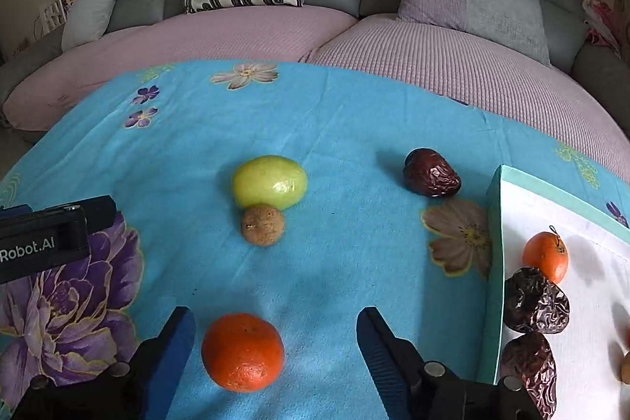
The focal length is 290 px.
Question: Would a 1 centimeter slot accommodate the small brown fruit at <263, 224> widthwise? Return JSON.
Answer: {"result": false}

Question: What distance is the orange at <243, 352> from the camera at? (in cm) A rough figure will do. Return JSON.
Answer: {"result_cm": 12}

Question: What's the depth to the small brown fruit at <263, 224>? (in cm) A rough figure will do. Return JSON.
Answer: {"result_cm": 17}

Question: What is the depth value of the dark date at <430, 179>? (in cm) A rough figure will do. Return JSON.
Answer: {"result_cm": 18}

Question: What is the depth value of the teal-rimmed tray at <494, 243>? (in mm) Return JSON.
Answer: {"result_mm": 139}

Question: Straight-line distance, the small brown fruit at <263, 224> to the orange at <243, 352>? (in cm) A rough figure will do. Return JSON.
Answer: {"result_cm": 8}

